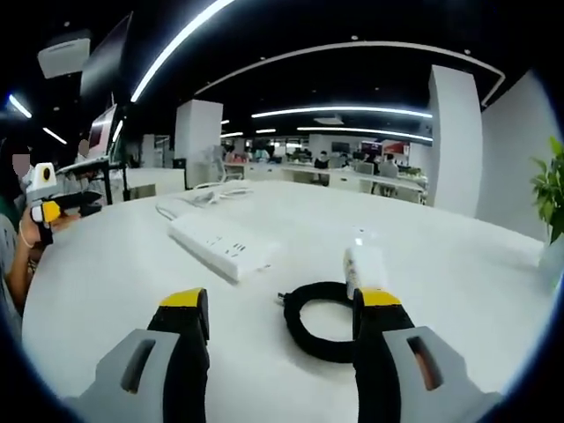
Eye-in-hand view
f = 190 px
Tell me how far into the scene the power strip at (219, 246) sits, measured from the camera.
Approximately 0.235 meters.
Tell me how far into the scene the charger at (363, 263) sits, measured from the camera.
Approximately 0.156 meters.
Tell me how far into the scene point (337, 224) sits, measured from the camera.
Approximately 0.417 meters.
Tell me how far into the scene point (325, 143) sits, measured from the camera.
Approximately 4.882 meters.
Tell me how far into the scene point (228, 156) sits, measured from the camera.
Approximately 3.944 meters.
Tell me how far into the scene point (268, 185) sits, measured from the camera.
Approximately 0.942 meters.
